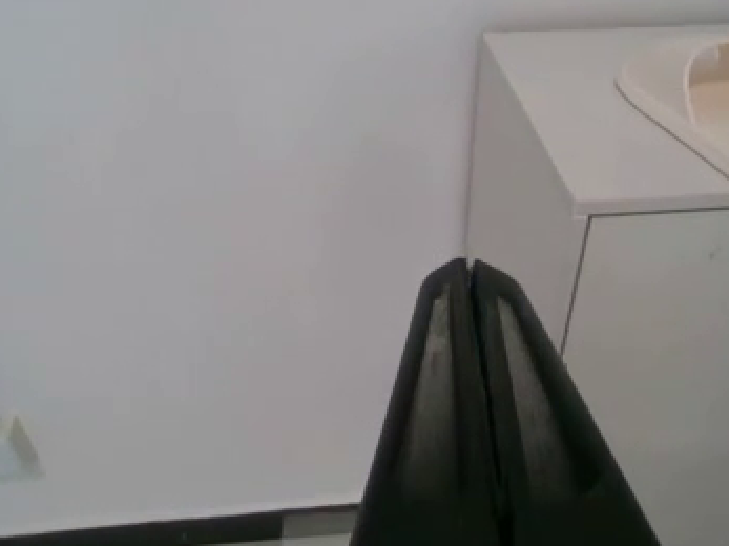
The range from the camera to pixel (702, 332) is 43.2 cm.
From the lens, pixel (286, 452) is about 88.5 cm away.
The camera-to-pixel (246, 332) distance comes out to 76.2 cm.
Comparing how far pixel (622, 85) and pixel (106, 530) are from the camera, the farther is pixel (106, 530).
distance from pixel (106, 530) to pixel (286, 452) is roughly 28.0 cm
